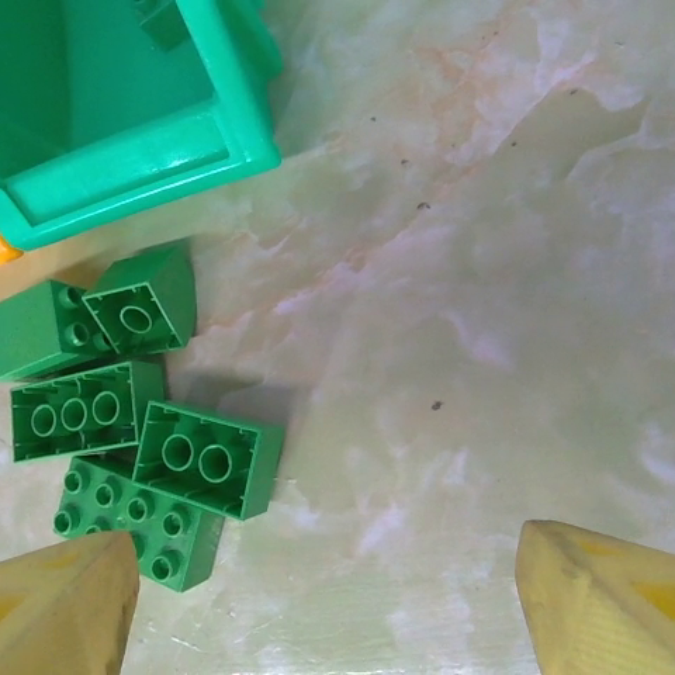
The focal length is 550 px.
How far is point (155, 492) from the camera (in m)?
0.200
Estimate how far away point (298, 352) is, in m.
0.210
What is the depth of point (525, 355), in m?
0.181
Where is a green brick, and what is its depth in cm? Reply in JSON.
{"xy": [207, 460], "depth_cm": 19.5}
